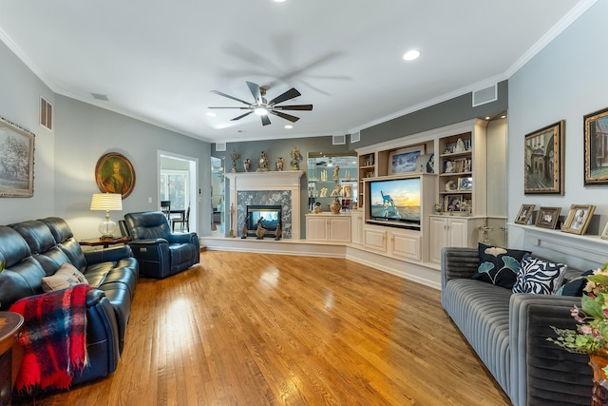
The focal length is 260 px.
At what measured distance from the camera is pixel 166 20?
7.27ft

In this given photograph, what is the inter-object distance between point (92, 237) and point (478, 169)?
6.00m

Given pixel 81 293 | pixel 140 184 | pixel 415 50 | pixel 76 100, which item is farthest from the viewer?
pixel 140 184

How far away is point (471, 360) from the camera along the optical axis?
82.4 inches

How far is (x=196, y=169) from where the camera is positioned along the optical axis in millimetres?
6469

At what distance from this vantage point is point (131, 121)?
481 centimetres

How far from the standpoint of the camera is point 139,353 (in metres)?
2.22

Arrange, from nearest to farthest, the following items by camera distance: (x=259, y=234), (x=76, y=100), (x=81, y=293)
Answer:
(x=81, y=293)
(x=76, y=100)
(x=259, y=234)

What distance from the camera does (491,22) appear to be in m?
2.25

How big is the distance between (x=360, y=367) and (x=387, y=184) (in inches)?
135

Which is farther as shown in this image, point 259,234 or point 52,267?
point 259,234

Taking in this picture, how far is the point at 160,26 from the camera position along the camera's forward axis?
2.29 m

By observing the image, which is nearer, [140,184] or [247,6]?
[247,6]

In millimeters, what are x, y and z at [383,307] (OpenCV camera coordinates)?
(968, 1275, 3133)

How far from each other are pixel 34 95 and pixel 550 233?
5.76 metres

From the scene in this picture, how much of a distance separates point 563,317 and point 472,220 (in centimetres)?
243

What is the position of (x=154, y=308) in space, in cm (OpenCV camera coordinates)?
(-181, 128, 312)

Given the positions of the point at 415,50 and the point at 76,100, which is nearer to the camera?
the point at 415,50

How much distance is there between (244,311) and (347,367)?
4.78 feet

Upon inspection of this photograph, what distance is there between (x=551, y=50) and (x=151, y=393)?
445cm

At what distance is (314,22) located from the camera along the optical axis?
2230mm

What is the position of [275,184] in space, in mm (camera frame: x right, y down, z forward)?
(-708, -456, 6488)

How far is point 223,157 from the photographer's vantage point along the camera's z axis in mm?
6918
